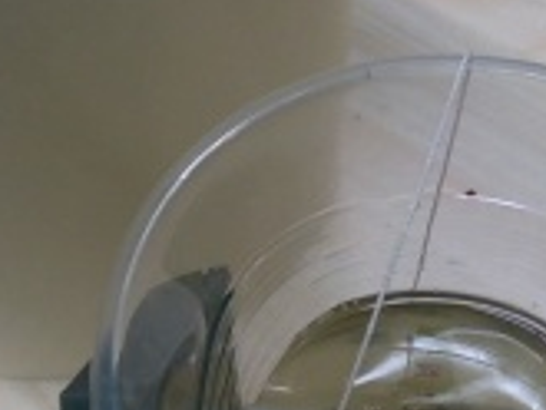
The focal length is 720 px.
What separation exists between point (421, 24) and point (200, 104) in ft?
0.50

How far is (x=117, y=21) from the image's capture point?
0.344 ft

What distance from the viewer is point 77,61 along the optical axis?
0.11 m

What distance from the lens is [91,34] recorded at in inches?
4.10

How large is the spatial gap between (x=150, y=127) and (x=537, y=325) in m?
0.09

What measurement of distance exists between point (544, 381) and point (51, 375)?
0.11 metres

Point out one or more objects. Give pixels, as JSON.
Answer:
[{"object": "clear plastic cup", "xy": [484, 381]}]

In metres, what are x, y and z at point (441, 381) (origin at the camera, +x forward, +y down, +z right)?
(0.141, 0.036, 0.034)

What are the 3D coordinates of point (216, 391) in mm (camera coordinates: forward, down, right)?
(120, 31, -9)

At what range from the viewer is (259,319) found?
133mm

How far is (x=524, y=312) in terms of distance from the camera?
0.14 meters

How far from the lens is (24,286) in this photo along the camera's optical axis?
0.14 metres

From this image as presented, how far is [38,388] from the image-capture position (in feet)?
0.55

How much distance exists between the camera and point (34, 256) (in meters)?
0.13

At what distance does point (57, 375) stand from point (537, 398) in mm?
107
